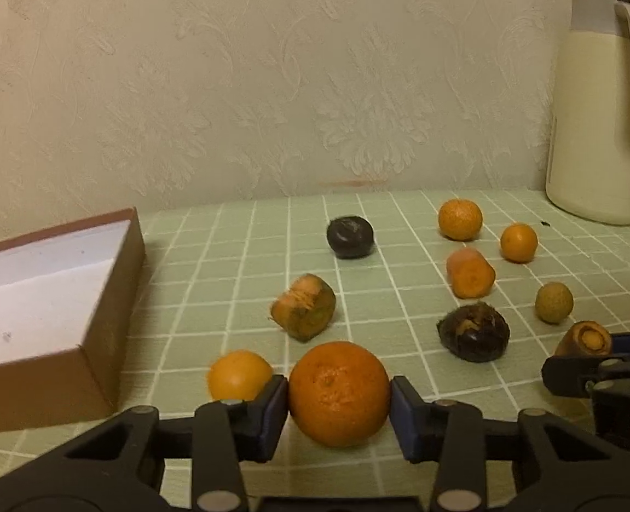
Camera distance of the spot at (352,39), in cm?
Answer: 42.4 cm
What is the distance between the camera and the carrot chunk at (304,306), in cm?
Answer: 22.5 cm
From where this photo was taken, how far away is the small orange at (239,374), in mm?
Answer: 176 mm
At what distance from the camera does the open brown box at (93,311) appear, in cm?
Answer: 19.2 cm
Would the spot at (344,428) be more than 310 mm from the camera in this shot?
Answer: No
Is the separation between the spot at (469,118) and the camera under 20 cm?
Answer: No
